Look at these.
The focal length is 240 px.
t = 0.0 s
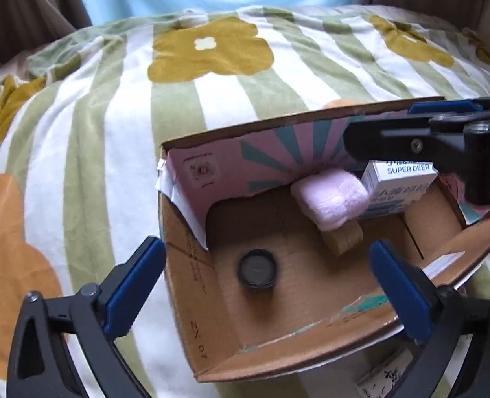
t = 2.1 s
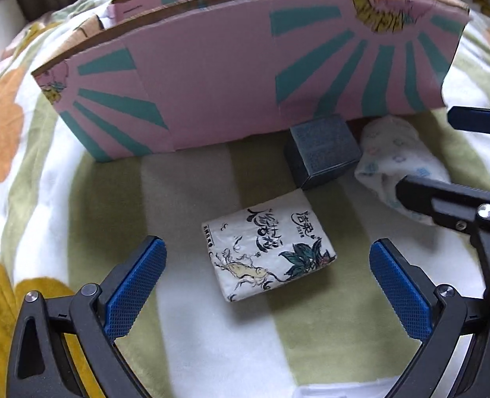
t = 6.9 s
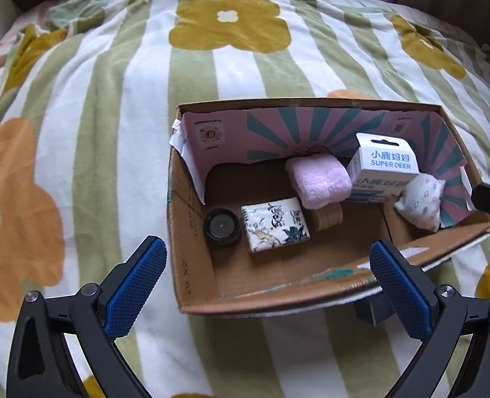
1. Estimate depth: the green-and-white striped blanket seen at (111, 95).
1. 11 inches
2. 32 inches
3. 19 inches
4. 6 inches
1
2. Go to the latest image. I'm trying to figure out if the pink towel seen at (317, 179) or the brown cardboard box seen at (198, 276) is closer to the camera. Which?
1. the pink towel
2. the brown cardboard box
2
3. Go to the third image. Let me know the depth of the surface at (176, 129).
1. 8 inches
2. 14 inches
1
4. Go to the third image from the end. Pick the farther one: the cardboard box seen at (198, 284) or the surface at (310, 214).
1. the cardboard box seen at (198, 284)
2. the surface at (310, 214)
2
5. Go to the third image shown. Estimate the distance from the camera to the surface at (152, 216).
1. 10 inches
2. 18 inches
1
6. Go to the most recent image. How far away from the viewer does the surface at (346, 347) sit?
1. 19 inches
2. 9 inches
2
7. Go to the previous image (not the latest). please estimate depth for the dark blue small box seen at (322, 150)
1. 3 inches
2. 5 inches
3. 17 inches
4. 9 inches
2
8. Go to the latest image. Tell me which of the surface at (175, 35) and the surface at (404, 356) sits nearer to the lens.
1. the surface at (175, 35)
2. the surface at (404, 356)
2
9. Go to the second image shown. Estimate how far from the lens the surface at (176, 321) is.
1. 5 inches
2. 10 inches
1
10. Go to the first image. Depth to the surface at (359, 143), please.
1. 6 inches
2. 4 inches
2
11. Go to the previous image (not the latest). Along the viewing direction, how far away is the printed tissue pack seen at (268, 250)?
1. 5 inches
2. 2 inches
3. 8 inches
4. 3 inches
1
